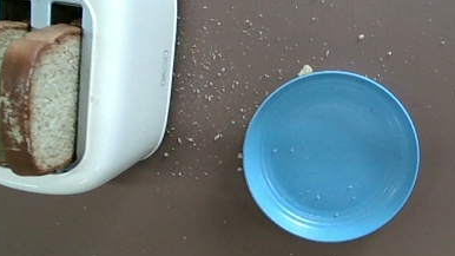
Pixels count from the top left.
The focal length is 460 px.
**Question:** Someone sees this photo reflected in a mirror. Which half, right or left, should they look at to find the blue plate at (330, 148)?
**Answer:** left

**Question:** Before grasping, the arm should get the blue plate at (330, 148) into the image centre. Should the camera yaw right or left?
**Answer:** right

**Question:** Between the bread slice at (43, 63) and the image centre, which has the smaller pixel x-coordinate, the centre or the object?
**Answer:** the object

